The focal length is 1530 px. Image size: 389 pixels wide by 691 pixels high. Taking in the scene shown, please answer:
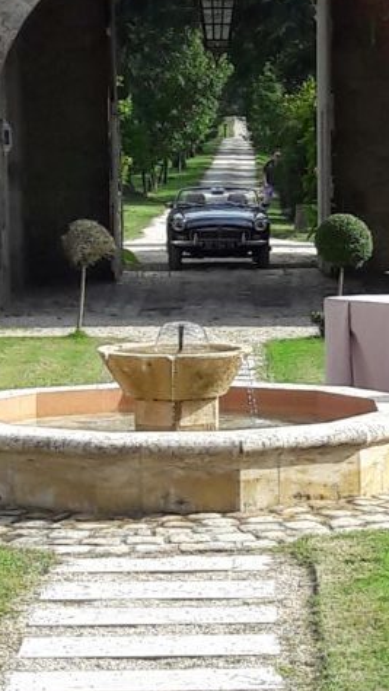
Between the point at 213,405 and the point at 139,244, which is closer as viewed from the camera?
the point at 213,405

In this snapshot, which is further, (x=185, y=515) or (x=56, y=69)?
(x=56, y=69)

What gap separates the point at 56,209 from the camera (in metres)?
21.6

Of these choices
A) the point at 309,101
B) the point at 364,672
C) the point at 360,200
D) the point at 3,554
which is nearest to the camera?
the point at 364,672

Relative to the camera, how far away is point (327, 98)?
21.3 m

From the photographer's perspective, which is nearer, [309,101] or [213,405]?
[213,405]

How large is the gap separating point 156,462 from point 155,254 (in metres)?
21.0

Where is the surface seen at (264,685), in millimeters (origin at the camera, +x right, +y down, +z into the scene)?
(207, 1008, 4557)

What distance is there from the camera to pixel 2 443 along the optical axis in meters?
7.25

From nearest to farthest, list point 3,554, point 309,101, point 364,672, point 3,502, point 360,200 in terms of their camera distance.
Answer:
1. point 364,672
2. point 3,554
3. point 3,502
4. point 360,200
5. point 309,101

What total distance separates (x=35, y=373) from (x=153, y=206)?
121ft

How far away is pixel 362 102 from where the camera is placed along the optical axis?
2133 cm

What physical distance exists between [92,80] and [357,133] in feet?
12.4

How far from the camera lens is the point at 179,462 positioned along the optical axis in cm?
708

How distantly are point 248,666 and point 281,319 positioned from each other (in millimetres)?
12101

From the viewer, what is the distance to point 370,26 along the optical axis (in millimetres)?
20446

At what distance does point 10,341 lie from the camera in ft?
48.5

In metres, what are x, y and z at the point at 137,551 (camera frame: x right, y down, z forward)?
(-0.24, 0.86, 6.41)

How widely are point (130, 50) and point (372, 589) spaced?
82.3 ft

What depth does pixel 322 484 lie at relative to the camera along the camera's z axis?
735 centimetres

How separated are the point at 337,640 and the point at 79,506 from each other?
98.7 inches

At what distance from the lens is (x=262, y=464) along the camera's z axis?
717 cm

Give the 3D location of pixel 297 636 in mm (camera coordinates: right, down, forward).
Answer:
(341, 957, 5064)
